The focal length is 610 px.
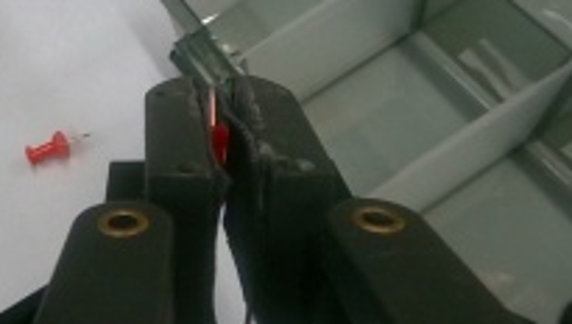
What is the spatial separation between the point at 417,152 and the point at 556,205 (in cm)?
3.8

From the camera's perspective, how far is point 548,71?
0.538ft

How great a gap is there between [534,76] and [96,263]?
139 mm

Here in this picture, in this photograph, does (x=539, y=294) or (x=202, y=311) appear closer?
(x=202, y=311)

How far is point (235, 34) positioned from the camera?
0.684ft

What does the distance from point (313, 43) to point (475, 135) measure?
0.050 metres

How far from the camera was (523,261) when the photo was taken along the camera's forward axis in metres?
0.175

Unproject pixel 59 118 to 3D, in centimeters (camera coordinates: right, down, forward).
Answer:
(-7.8, -1.5, 19.9)

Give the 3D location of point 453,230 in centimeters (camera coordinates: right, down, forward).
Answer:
(4.4, 1.9, 17.9)

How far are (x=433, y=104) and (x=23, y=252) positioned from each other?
0.135 m

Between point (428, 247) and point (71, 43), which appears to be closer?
point (428, 247)

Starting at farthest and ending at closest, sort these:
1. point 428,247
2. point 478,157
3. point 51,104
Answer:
point 51,104
point 478,157
point 428,247

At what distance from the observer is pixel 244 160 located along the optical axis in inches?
3.50

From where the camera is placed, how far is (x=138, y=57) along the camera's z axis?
20.8cm

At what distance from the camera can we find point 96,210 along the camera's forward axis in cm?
7.2

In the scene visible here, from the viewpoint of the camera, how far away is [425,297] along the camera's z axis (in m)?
0.065

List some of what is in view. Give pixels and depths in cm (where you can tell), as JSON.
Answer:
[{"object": "small red pushpin", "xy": [219, 138]}, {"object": "compartment box", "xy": [472, 46], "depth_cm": 18.4}]

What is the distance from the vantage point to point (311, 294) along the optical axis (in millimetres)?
84
